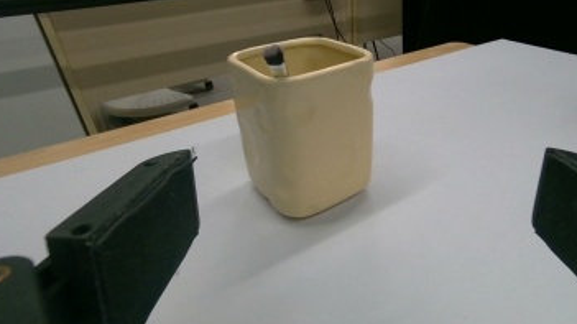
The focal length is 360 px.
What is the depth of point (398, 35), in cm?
193.3
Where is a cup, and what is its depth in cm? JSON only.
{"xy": [304, 124], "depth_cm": 21.5}
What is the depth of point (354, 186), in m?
0.266
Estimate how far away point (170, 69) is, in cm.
134.1
